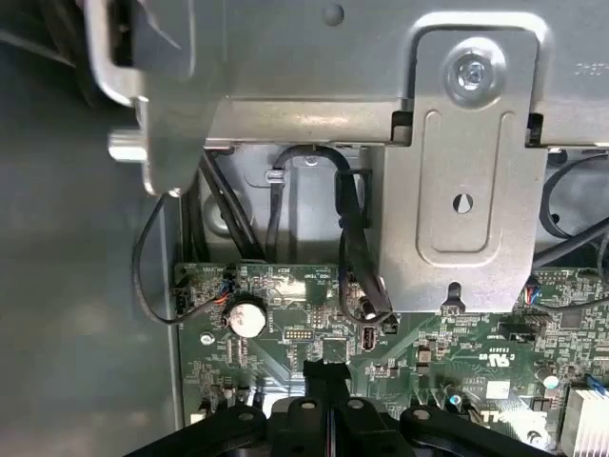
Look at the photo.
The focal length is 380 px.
- I wonder if the point at column 397, row 250 is further away from the camera than the point at column 262, row 257.
- no
- Distance of the point at column 315, row 356 relative to the point at column 397, row 250, in centimeters?
- 12.1 cm
- which one closer to camera, the point at column 373, row 32 or the point at column 348, row 223?
- the point at column 373, row 32
- Please tell me the depth of the point at column 505, row 24 as seen from the camera. Report lengths in centimeters.
- 10.2 cm
- Tell me the distance from the viewpoint to the point at column 578, row 187. Report lengths in centimeters.
- 20.8 cm
- Along the viewing direction, how far away is the point at column 315, row 356, in centimeters?
- 21.6 cm
